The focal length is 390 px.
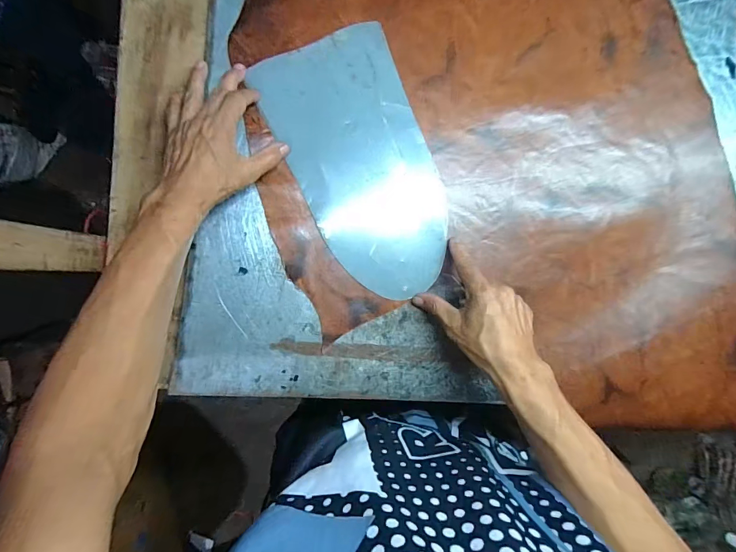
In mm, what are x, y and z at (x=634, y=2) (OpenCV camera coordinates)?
(336, -345, 493)

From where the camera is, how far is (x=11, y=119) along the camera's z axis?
1091 mm

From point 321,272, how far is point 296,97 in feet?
0.657

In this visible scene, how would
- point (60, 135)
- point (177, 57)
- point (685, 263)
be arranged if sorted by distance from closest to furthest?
point (177, 57), point (685, 263), point (60, 135)

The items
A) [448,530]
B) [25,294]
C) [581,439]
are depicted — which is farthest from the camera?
[25,294]

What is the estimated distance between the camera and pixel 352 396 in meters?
0.443

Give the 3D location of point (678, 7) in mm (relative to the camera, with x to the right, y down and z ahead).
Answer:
(403, -348, 507)

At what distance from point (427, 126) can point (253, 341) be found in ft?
1.037

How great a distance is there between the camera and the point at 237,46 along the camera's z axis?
1.416ft

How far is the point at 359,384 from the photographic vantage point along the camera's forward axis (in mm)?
444

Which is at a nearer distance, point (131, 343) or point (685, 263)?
point (131, 343)

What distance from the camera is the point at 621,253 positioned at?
48.2 centimetres

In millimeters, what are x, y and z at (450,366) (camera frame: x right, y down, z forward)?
(97, 106, 458)

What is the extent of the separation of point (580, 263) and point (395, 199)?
239 millimetres

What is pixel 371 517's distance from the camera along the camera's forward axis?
0.276 meters

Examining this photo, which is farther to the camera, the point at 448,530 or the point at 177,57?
the point at 177,57

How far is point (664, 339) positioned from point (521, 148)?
287 mm

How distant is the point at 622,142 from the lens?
0.488m

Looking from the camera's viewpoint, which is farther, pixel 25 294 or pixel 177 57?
pixel 25 294

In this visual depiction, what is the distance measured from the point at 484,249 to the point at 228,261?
29.4 cm

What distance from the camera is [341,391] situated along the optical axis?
44.0cm

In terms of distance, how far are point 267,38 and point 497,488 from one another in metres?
0.508

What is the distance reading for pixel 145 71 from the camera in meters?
0.420
